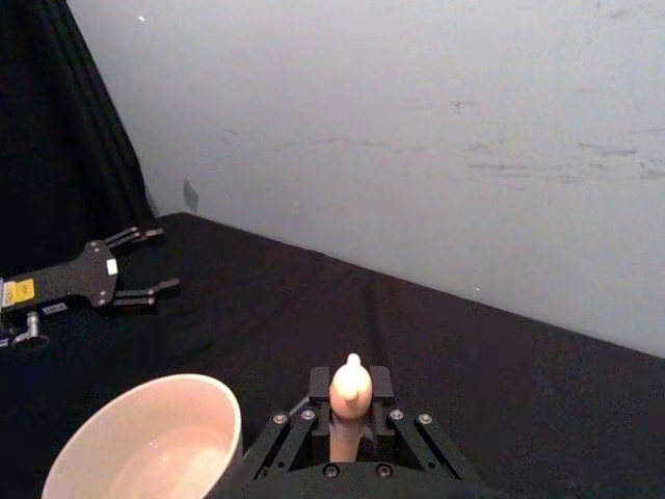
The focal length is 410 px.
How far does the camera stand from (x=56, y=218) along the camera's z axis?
897mm

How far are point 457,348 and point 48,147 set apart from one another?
912 millimetres

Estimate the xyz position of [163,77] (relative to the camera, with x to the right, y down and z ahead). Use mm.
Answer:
(-290, -301, 709)

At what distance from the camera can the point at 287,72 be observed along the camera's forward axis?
50.9cm

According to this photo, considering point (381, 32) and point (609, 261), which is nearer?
point (609, 261)

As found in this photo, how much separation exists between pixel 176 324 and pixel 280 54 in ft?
1.198

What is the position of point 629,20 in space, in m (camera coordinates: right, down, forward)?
(0.203, -0.156, 0.276)

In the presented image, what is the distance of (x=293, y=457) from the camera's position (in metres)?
0.115

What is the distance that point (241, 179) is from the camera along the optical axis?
27.22 inches

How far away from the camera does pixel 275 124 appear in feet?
1.868

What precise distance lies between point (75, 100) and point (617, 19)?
937mm

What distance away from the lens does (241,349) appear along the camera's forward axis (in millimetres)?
457

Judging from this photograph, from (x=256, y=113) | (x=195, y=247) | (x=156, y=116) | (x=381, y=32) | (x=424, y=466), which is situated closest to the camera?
(x=424, y=466)

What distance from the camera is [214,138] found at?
0.691 meters

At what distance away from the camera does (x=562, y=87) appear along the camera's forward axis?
0.319 metres

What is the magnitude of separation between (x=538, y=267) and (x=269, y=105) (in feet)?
1.290

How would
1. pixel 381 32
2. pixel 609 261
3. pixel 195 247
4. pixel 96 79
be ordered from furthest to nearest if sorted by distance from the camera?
1. pixel 96 79
2. pixel 195 247
3. pixel 381 32
4. pixel 609 261

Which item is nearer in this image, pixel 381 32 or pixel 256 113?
pixel 381 32

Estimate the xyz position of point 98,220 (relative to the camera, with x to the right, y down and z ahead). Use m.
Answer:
(-0.546, -0.068, 0.958)

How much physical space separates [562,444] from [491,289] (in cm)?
18.0

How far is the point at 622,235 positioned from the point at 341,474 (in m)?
0.347

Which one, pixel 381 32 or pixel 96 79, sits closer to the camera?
pixel 381 32

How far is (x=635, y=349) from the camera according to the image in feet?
1.225
